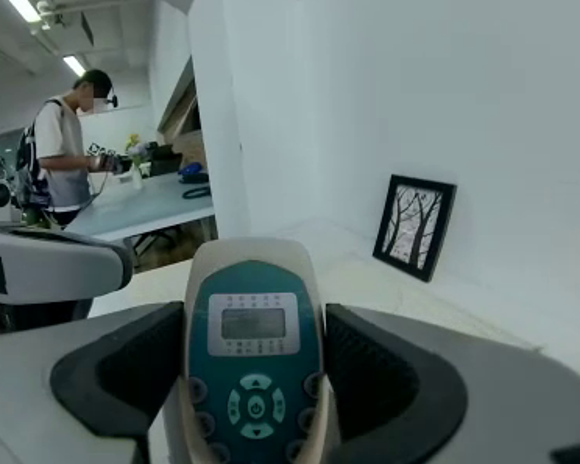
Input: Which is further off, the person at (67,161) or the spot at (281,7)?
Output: The person at (67,161).
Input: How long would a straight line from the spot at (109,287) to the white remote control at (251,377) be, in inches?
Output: About 3.4 in.
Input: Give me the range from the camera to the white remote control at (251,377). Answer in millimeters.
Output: About 79 mm.
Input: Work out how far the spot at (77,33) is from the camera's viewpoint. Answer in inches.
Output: About 65.8 in.
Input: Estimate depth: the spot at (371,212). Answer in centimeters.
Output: About 47.6 cm.
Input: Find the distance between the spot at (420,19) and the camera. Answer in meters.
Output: About 0.249 m.
